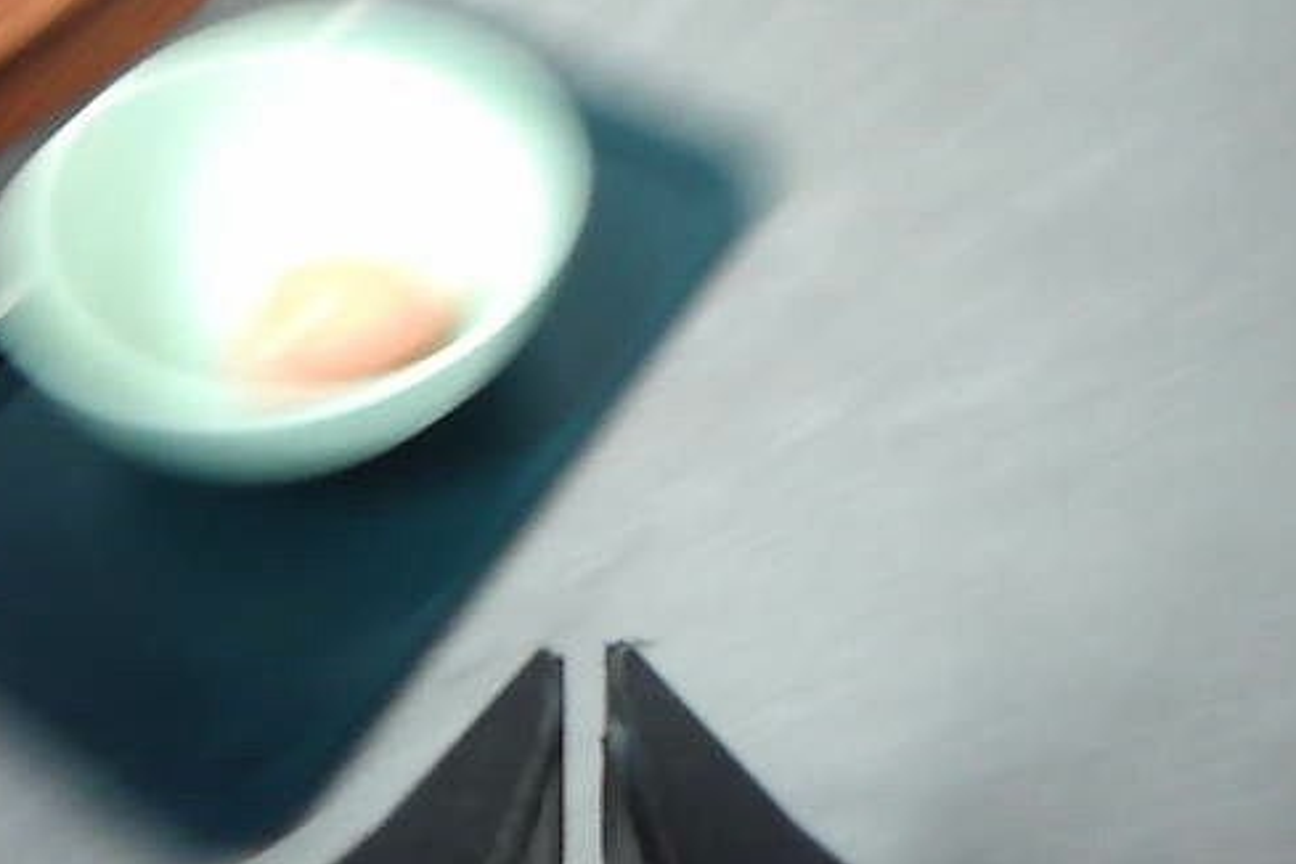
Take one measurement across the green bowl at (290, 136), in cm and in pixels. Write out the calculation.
Actual size ~ 12.6 cm
Opposite edges: (132, 69), (462, 399)
Apparent size = sqrt((462 - 132)**2 + (399 - 69)**2) = 467 px
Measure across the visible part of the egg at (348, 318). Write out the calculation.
Actual size ~ 6.2 cm
Opposite edges: (234, 338), (451, 302)
Apparent size = sqrt((451 - 234)**2 + (338 - 302)**2) = 220 px
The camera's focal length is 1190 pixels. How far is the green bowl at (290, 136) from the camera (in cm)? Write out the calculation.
Depth = focal length * actual size / apparent size = 1190 * 12.6 / 467 = 32.1 cm
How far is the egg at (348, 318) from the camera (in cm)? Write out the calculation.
Depth = focal length * actual size / apparent size = 1190 * 6.2 / 220 = 33.5 cm
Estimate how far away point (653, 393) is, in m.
0.346
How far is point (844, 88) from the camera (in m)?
0.429
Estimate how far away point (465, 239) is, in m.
0.335
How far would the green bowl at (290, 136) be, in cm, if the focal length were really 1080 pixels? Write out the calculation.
Depth = focal length * actual size / apparent size = 1080 * 12.6 / 467 = 29.1 cm
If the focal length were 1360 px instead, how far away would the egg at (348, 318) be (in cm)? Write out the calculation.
Depth = focal length * actual size / apparent size = 1360 * 6.2 / 220 = 38.3 cm
